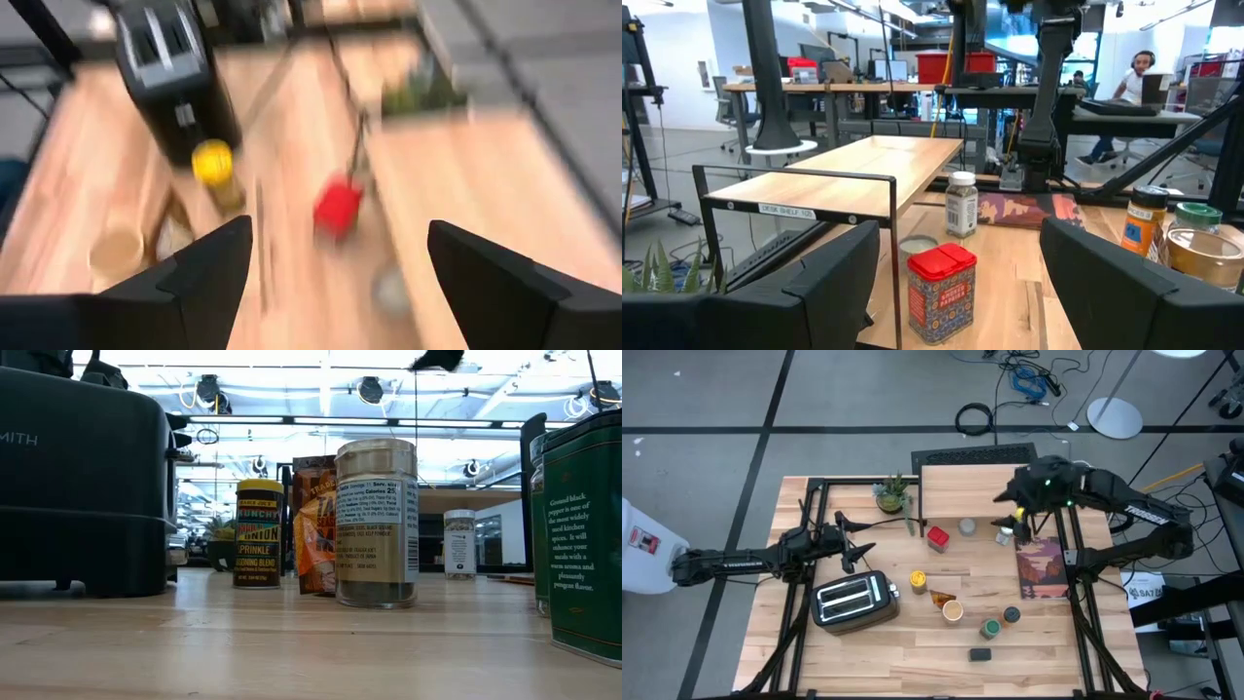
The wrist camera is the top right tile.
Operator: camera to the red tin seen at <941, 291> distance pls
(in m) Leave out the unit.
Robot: 0.300
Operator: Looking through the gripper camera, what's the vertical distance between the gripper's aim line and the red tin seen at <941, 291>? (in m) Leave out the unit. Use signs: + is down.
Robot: 0.148
